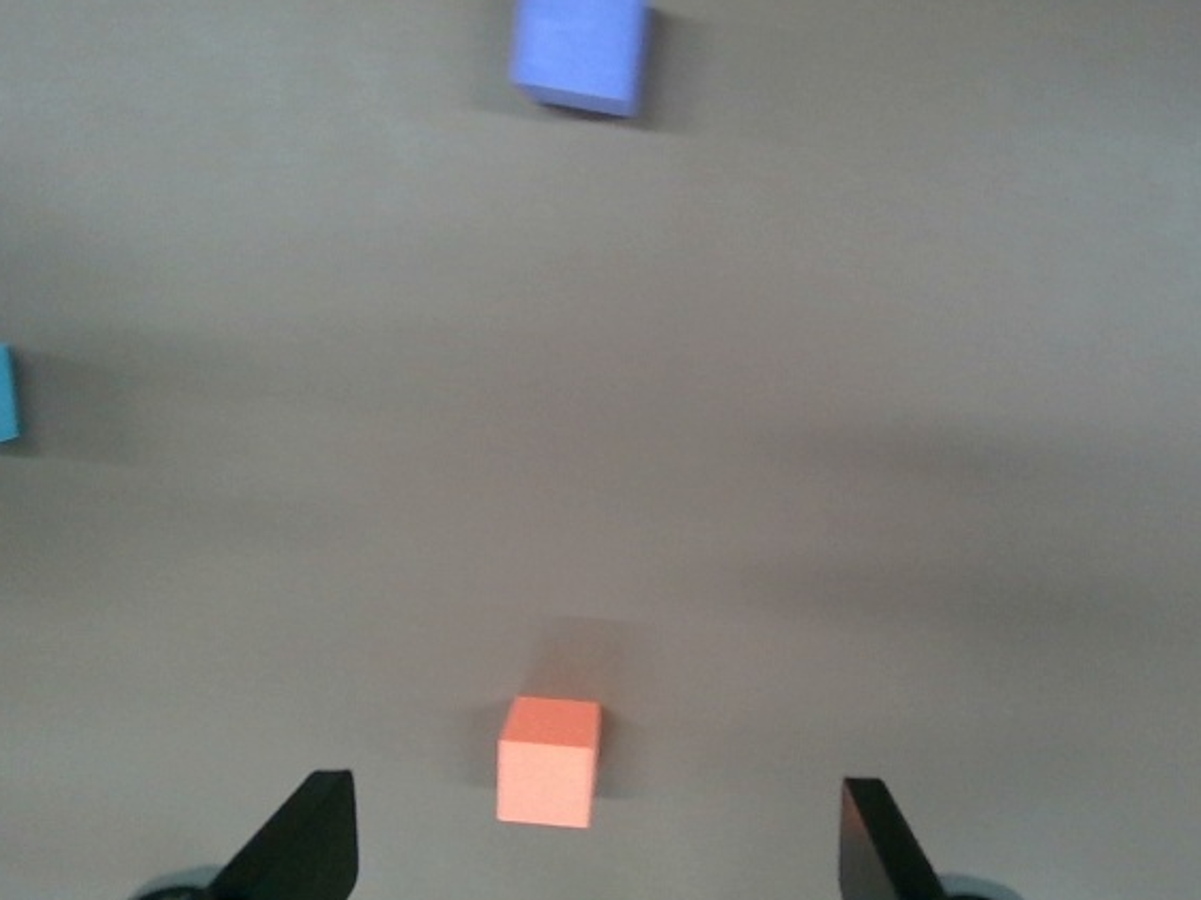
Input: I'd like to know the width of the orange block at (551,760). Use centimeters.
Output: A gripper closing on the orange block at (551,760) needs an opening of about 6.6 centimeters.
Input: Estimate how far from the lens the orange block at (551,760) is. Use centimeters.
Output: The orange block at (551,760) has a depth from the camera of 54.1 centimeters.
